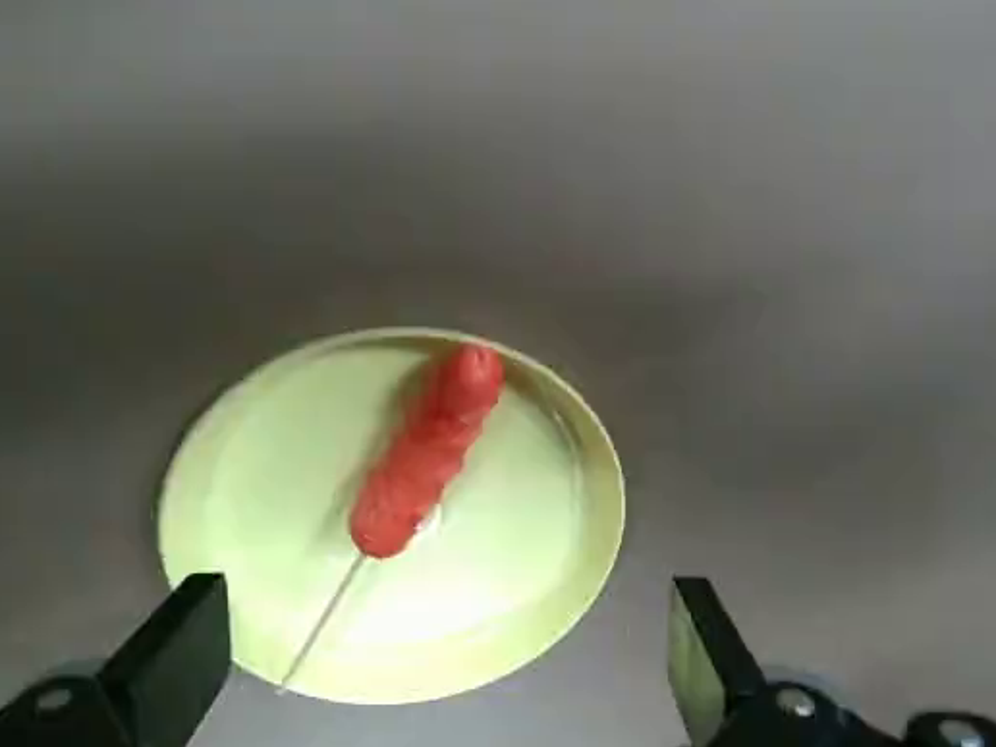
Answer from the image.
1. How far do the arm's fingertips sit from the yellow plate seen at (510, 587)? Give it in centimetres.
19.4 cm.
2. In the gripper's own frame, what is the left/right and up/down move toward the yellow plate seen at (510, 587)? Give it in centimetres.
1.3 cm to the right, 8.3 cm down.
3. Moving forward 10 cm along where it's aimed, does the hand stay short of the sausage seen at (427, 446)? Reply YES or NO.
YES.
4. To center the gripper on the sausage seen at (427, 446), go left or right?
Left.
